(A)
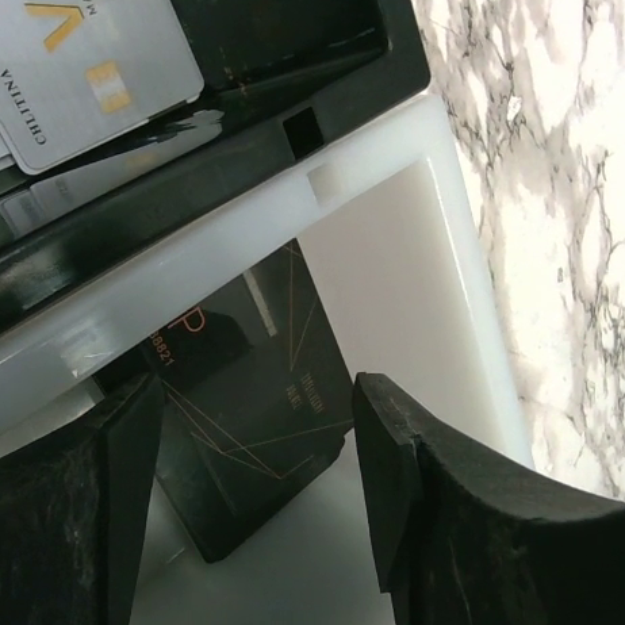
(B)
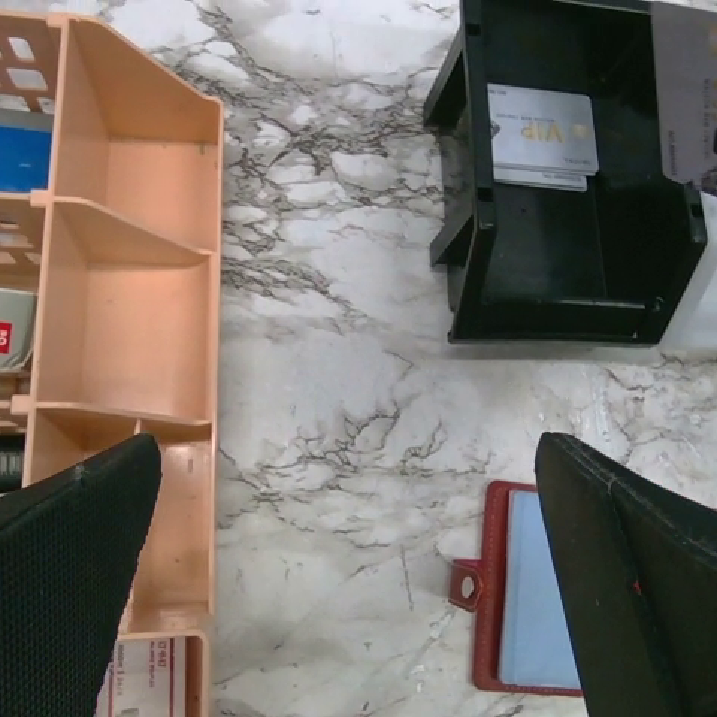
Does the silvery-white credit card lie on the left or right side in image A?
left
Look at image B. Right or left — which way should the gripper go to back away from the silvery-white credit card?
left
